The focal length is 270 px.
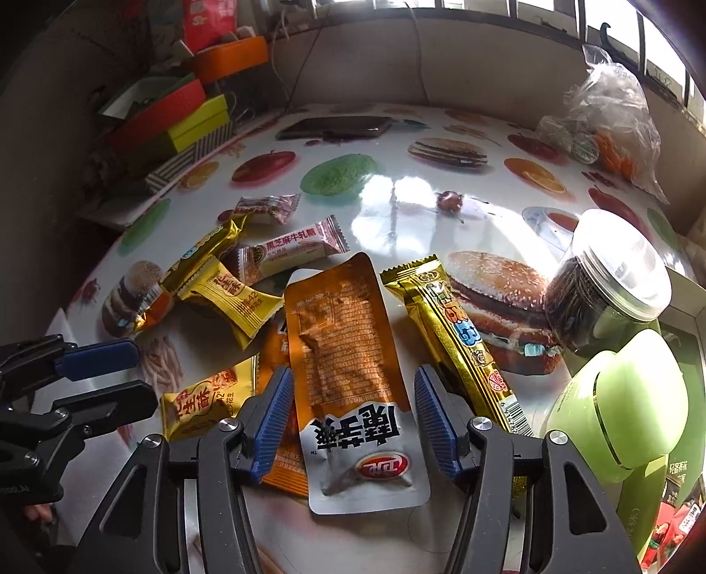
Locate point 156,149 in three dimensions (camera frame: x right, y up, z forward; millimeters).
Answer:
(-362, 281, 350)

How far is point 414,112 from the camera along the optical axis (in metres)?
0.376

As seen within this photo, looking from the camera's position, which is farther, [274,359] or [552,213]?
[552,213]

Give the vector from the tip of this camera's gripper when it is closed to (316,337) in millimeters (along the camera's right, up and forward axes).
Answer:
(-18, 19, 0)

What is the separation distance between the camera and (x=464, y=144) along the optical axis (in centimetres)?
28.0

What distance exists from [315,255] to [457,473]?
15.0cm

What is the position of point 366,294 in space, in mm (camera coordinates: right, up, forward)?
(7, 3, 136)

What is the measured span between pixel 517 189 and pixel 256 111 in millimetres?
601

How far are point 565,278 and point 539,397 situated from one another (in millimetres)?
66

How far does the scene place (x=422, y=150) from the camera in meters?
0.270

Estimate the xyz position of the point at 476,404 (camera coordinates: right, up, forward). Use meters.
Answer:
(0.051, -0.042, 0.097)

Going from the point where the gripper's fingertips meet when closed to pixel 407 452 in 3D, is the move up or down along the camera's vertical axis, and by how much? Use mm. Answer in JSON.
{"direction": "down", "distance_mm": 25}

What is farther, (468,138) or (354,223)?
(468,138)

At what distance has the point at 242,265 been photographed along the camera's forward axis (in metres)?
0.176

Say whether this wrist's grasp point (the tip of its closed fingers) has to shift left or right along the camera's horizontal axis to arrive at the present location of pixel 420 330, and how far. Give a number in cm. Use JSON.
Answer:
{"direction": "right", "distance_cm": 3.3}

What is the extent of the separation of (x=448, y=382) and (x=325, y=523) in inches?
3.41

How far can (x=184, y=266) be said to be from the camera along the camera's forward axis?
0.167 meters

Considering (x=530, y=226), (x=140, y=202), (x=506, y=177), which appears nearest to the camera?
(x=530, y=226)

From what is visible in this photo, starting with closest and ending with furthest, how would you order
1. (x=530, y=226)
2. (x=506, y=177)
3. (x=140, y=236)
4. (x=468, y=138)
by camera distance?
(x=530, y=226) → (x=506, y=177) → (x=140, y=236) → (x=468, y=138)

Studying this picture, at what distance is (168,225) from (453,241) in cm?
29.6

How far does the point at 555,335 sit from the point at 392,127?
1.125 ft

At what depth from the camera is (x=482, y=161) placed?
0.248 metres

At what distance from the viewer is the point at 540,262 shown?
15.8 cm

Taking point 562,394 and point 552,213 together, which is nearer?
point 562,394

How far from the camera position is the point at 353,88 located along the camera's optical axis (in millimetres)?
445

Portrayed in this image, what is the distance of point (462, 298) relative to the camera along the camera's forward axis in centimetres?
15.0

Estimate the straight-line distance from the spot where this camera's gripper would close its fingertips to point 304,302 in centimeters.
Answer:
4.6
